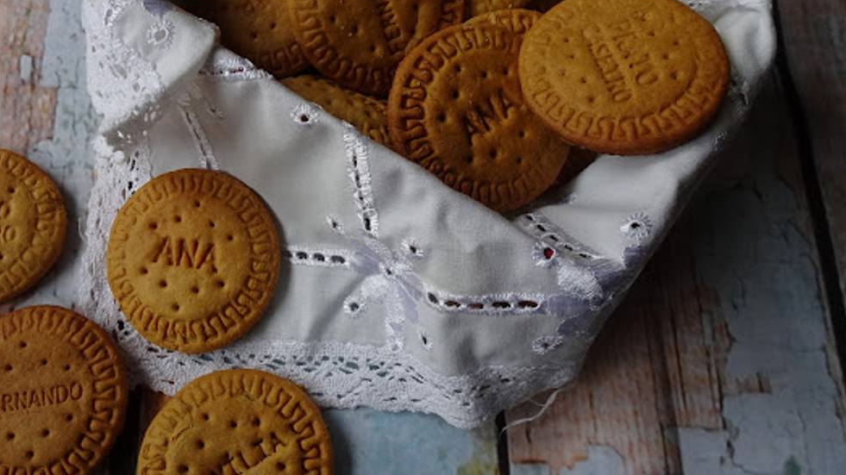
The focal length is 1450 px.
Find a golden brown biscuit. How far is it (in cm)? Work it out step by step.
Pixel: (624, 70)
Edges: (521, 63), (728, 78)
Size in the image = √((728 − 521)² + (78 − 63)²) = 208 px
Actual size ≈ 6.5 cm
Depth = focal length × actual size ÷ size in the image = 1450 × 6.5 ÷ 208 = 45.3 cm
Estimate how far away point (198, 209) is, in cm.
48.8
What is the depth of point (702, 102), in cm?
44.3
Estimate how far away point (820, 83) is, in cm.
54.1
